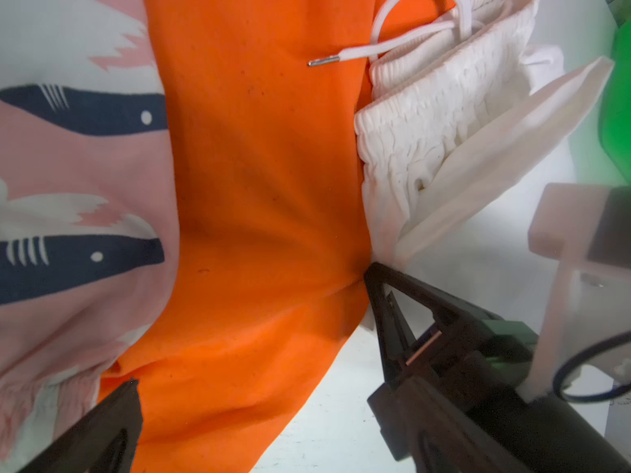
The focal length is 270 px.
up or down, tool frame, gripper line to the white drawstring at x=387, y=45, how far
Up by 11.2 cm
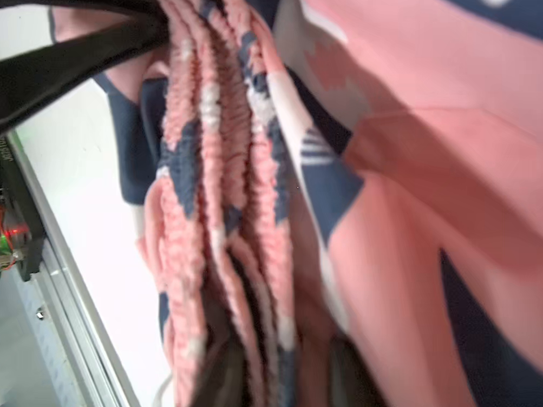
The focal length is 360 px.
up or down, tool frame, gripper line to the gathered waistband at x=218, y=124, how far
Up by 5.4 cm
